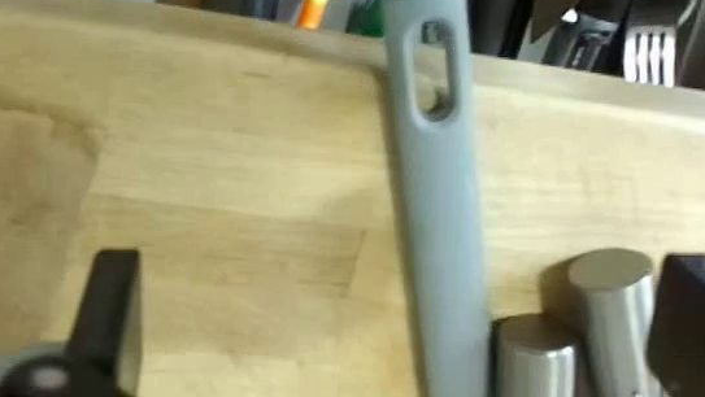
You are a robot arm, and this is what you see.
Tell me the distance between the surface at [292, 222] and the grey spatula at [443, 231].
4.0 cm
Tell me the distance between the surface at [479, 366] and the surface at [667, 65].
21.3 cm
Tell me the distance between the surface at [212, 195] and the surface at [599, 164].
10.3 cm
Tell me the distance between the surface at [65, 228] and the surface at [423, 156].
9.4 cm
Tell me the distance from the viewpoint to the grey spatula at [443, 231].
25.6 cm
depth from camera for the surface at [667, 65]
43.8 cm
